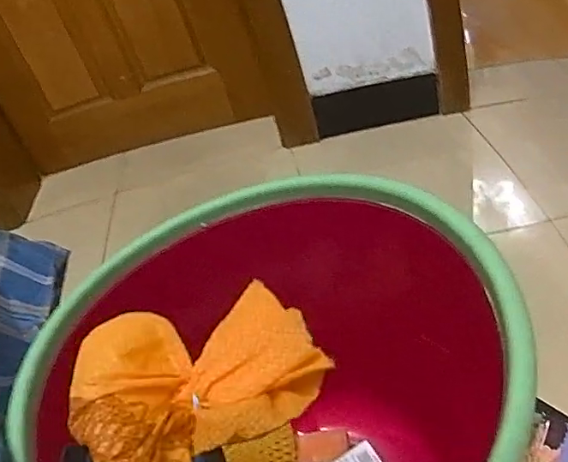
Using depth, how far is the spot at pixel (32,138) from the red bin seen at (511,298), in m? Return JSON.
Answer: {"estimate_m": 1.60}
What's the range from the camera to the red bin seen at (511,298), in m? Return JSON.
Answer: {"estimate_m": 0.20}
I'd like the distance from the camera to the spot at pixel (310,157). In m, please. Return JSON.
Answer: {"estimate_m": 1.33}
Could you tell me how far apart the spot at pixel (310,157) and the spot at pixel (63,33) really are, in m? Return JSON.
Answer: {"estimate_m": 0.76}
From the camera's point of view, is the spot at pixel (485,139) or the spot at pixel (329,438) farther away? Return JSON.
Answer: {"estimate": "spot at pixel (485,139)"}
What distance is the spot at pixel (63,33) from the camera at, in m? Return JSON.
Answer: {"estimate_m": 1.33}
Which is more close to camera, the spot at pixel (233,2) or the spot at pixel (242,417)? Return JSON.
Answer: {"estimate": "spot at pixel (242,417)"}
